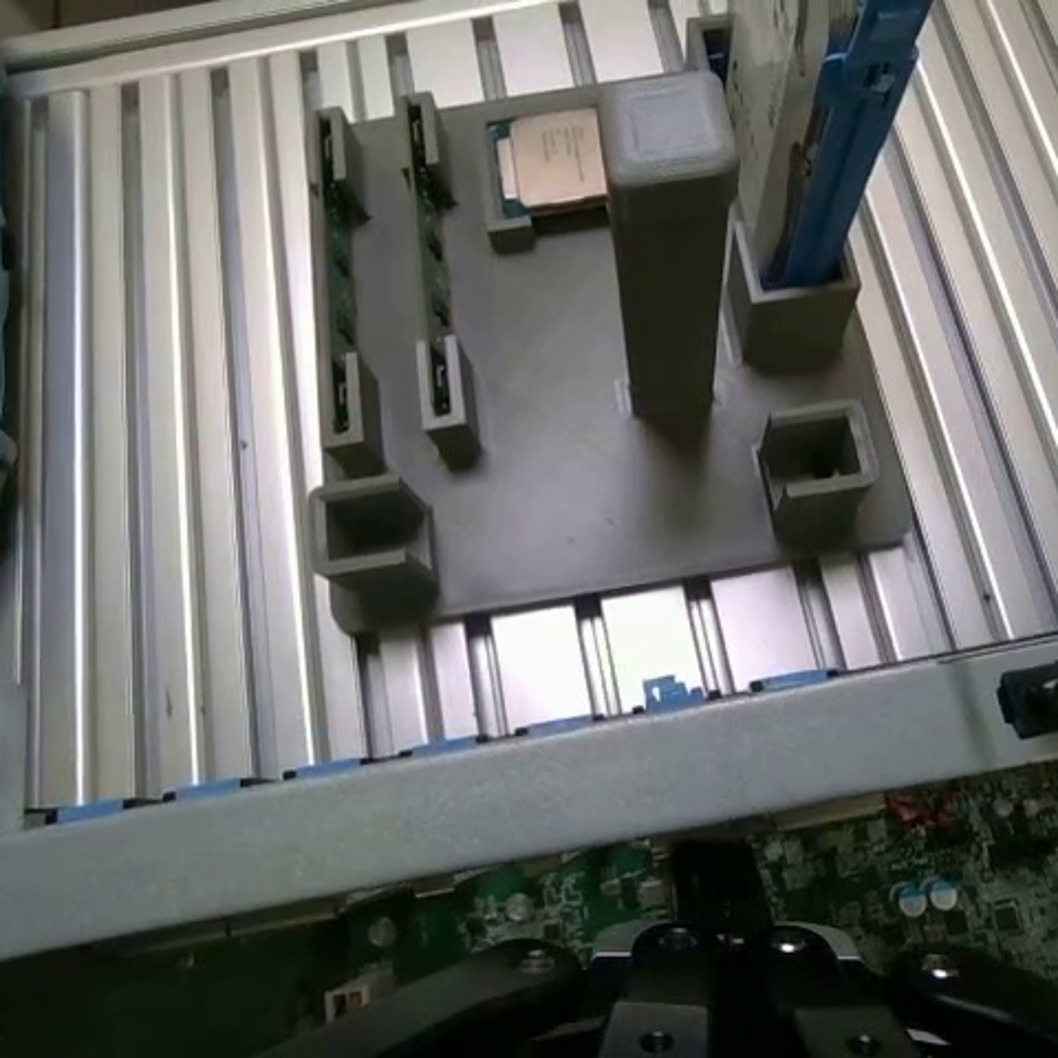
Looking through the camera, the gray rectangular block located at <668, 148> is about 190 millimeters away.
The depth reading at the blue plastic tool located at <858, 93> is 216 millimeters.
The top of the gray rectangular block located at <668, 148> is 146 millimeters above the table.
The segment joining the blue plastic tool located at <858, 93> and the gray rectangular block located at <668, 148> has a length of 60 millimeters.
